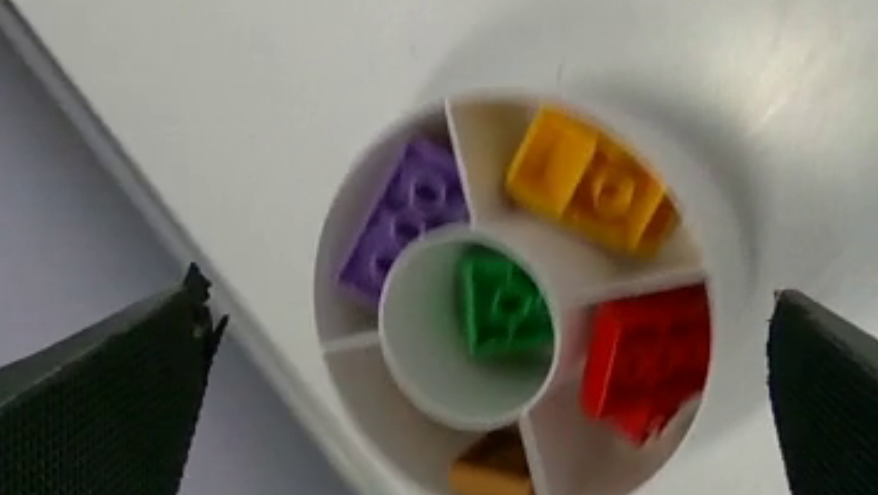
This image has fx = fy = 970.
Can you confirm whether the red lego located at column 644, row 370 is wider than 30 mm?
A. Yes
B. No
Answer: A
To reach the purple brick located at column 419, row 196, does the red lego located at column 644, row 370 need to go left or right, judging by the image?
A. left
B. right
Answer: A
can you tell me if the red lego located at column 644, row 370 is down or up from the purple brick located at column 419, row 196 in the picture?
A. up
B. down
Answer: B
